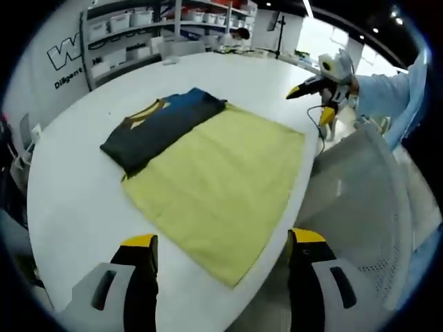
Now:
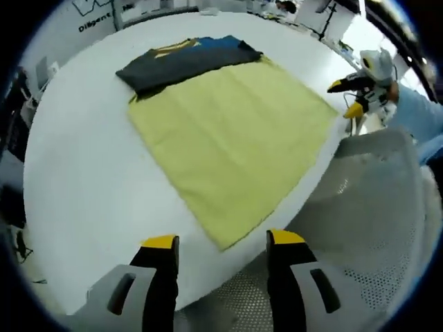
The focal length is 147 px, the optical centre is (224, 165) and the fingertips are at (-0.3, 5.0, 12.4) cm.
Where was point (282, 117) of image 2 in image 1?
[255, 164]
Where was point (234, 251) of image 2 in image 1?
[242, 286]
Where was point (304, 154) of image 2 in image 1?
[281, 191]
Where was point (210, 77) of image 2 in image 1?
[185, 141]
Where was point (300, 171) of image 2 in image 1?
[280, 207]
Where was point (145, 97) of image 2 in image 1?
[134, 173]
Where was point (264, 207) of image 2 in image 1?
[255, 245]
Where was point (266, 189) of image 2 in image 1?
[254, 231]
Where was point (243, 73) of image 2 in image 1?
[214, 128]
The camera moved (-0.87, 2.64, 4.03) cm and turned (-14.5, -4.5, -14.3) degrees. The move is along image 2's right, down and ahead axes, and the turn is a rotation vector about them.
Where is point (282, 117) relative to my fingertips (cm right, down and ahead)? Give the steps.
Match in image 1: (255, 164)
Lens distortion: too large to triangulate
Depth by eye ≈ 21.6 cm
Right of the camera ≈ 9.5 cm
Down from the camera ≈ -7.9 cm
Offset = (right, down, depth) - fingertips = (9.5, -7.9, 21.6) - (-0.3, 5.0, 12.4) = (9.8, -12.9, 9.2) cm
Would closing now pinch that exact spot? no
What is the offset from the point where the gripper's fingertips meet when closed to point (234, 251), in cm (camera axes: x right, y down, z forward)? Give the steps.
Match in image 1: (242, 286)
Lens distortion: too large to triangulate
Depth by eye ≈ 13.4 cm
Right of the camera ≈ 1.1 cm
Down from the camera ≈ 8.9 cm
Offset = (right, down, depth) - fingertips = (1.1, 8.9, 13.4) - (-0.3, 5.0, 12.4) = (1.4, 3.9, 1.0) cm
Would closing now pinch that exact spot? no
